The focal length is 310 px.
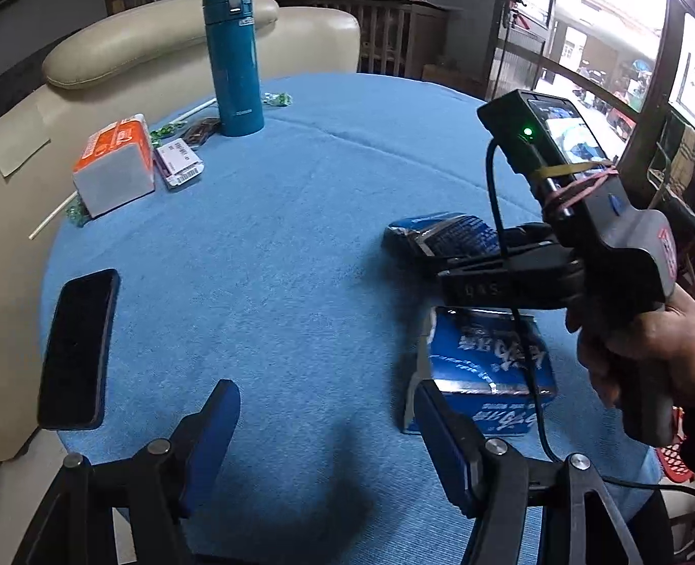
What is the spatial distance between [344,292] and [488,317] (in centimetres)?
10.4

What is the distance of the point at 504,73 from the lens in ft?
4.319

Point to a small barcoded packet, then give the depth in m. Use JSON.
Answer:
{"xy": [180, 161], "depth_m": 0.316}

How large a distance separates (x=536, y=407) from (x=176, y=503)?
0.175m

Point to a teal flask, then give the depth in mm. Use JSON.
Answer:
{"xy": [234, 57], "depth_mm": 301}

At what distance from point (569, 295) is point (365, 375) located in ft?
0.422

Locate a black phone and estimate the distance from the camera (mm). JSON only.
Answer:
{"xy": [79, 347], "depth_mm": 173}

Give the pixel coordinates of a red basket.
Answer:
(676,454)

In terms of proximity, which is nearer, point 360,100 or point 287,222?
point 287,222

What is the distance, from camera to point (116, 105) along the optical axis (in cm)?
38.0

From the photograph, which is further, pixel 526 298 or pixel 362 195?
pixel 362 195

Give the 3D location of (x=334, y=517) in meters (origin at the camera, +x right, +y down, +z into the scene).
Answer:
(-0.005, 0.126, 0.134)

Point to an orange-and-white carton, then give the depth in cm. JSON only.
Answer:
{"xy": [117, 169], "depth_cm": 25.7}

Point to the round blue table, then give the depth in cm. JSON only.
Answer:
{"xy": [300, 260], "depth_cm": 24.7}

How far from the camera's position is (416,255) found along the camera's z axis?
23.4 cm

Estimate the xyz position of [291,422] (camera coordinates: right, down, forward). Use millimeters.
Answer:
(-32, 82, 168)

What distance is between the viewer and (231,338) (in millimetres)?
200

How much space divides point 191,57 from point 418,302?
0.632m

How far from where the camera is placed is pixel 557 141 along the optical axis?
0.105 m

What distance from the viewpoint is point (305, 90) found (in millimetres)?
521

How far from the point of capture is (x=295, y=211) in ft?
0.934

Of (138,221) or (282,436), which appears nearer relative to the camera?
(282,436)

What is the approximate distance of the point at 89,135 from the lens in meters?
0.363
